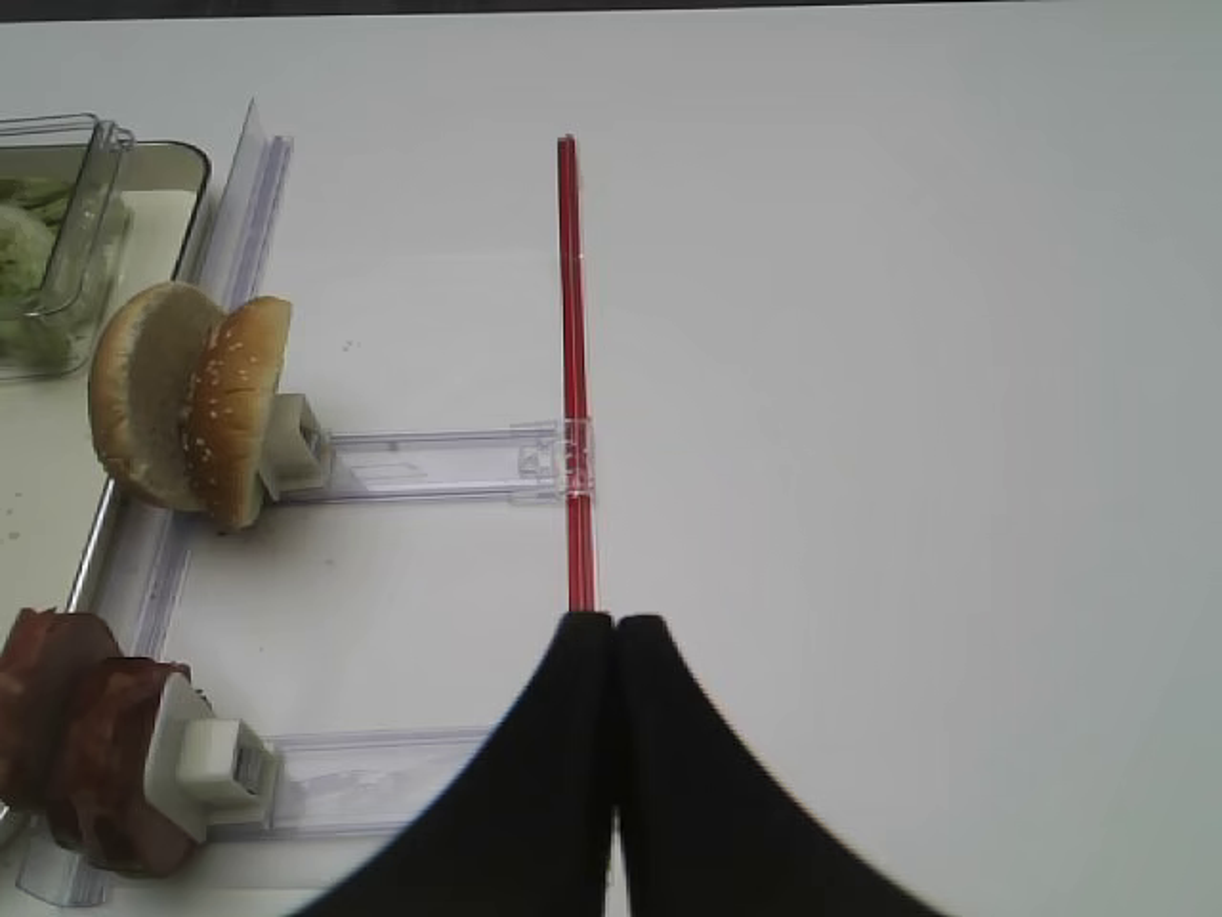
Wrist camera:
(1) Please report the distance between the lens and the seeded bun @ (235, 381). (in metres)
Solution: ~0.328 metres.
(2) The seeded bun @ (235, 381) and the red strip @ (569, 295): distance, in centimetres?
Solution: ~18.6 centimetres.
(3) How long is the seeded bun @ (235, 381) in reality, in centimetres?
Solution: ~8.0 centimetres.
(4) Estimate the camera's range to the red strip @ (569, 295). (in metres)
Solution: ~0.470 metres.
